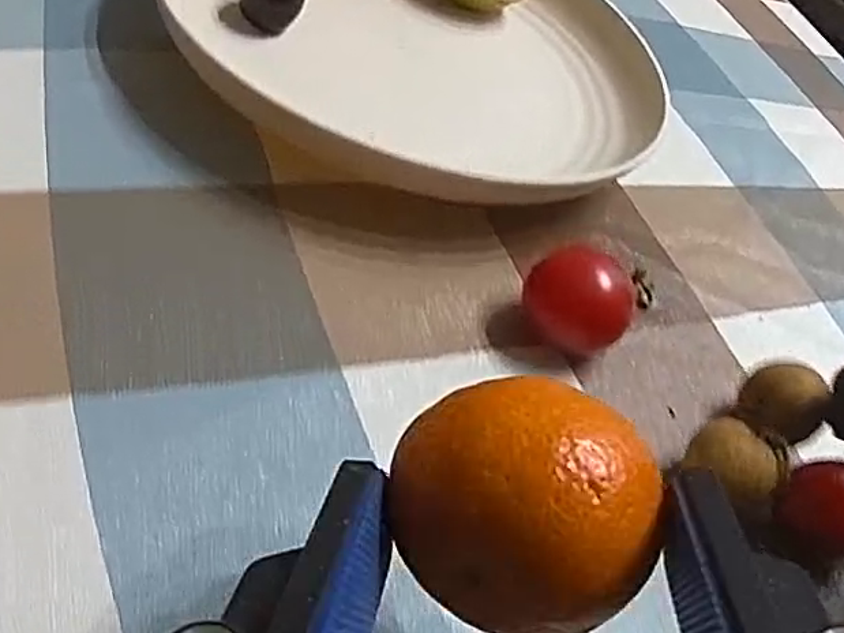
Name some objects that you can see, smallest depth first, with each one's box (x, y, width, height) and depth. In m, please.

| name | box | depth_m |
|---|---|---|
| brown round fruit | [679, 415, 110, 103] | 0.204 |
| red cherry tomato | [521, 244, 116, 113] | 0.221 |

